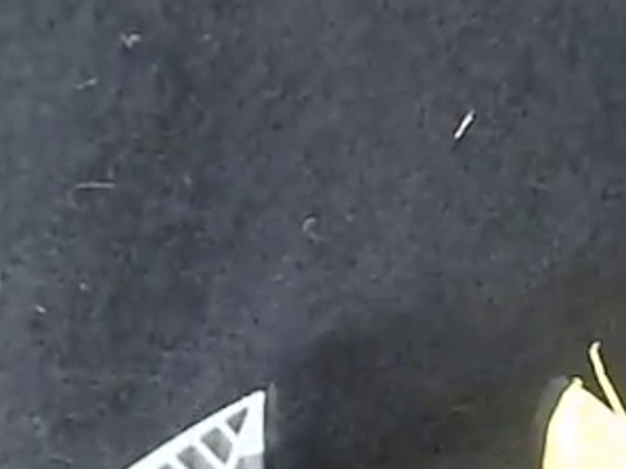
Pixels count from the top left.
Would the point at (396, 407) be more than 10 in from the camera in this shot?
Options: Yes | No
No
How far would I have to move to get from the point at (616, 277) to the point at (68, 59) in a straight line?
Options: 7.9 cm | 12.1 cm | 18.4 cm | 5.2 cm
7.9 cm
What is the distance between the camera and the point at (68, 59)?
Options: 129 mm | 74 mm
129 mm
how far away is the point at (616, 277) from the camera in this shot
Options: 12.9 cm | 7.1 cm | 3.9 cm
12.9 cm
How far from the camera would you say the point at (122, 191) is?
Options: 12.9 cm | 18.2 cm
12.9 cm
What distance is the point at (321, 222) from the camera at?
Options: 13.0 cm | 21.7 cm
13.0 cm
